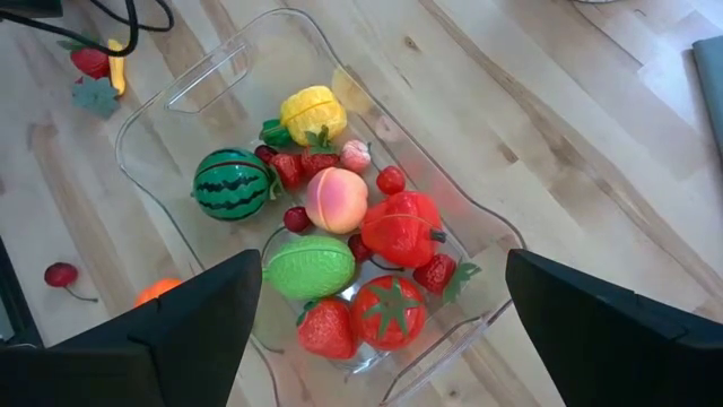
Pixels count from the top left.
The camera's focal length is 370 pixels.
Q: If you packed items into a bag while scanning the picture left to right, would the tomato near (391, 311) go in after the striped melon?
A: yes
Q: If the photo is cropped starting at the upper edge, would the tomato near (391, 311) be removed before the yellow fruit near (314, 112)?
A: no
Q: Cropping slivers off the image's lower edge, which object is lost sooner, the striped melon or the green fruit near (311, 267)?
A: the green fruit
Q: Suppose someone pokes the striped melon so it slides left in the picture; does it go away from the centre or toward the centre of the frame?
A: away from the centre
